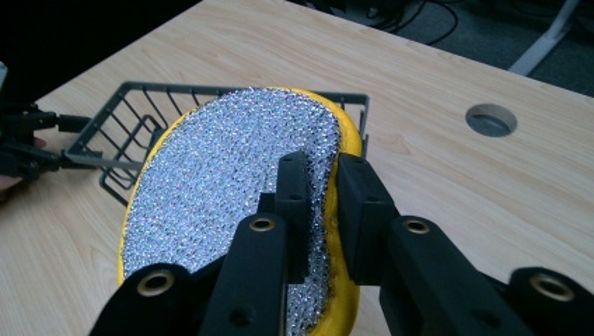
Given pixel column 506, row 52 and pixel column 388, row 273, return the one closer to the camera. pixel column 388, row 273
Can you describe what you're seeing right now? My black gripper is holding an oval scouring sponge with a sparkly silver face and a yellow edge, above a light wood table with a dark grey basket behind it.
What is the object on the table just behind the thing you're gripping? A dark grey wire-style basket.
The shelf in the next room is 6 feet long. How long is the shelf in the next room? The shelf in the next room is 6 feet long.
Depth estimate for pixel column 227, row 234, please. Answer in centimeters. 10.9 centimeters
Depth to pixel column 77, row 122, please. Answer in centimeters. 38.6 centimeters
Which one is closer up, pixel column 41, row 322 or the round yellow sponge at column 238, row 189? the round yellow sponge at column 238, row 189
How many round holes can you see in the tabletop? I can see one round hole in the tabletop.
